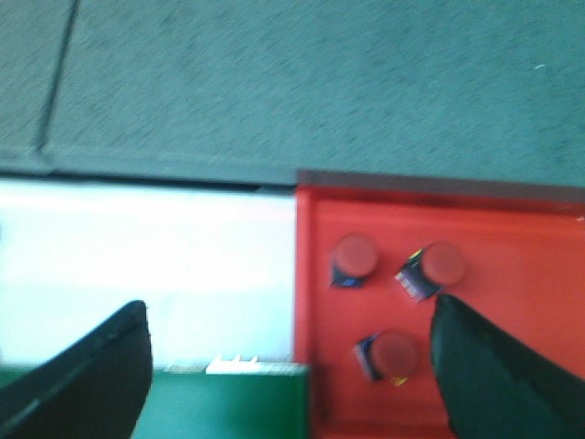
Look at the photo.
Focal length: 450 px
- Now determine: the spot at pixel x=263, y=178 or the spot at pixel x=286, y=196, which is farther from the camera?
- the spot at pixel x=286, y=196
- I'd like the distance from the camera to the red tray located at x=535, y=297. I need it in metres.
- about 0.45 metres
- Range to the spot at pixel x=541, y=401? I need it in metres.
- about 0.07 metres
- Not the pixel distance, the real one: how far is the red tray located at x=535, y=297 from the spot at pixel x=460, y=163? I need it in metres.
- about 0.17 metres
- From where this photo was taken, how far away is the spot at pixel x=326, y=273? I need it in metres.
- about 0.44 metres
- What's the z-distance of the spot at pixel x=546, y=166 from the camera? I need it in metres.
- about 0.39 metres
